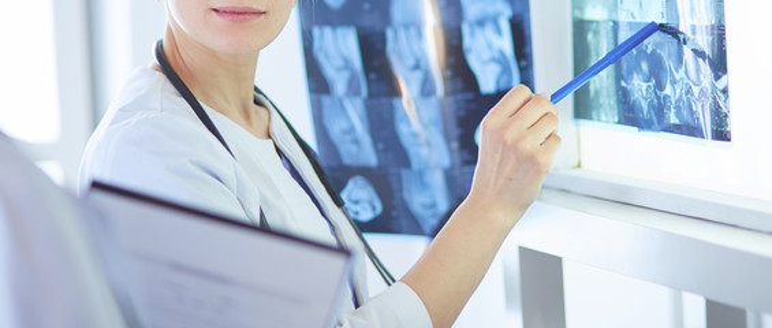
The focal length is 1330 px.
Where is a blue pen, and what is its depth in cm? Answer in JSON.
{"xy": [605, 62], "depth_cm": 119.7}
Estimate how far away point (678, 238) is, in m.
1.14
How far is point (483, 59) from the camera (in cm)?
141.8
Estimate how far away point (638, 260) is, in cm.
118.2
